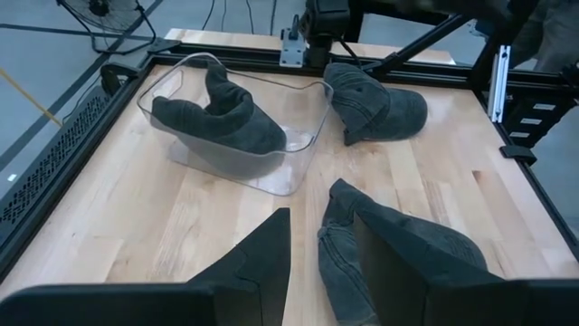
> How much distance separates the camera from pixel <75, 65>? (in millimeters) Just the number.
2167
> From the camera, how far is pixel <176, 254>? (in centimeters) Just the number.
36.9
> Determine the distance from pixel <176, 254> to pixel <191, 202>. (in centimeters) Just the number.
8.0
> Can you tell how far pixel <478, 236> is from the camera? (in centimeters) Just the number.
41.0
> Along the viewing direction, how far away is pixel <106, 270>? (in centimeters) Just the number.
34.9
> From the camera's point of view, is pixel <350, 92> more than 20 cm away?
yep
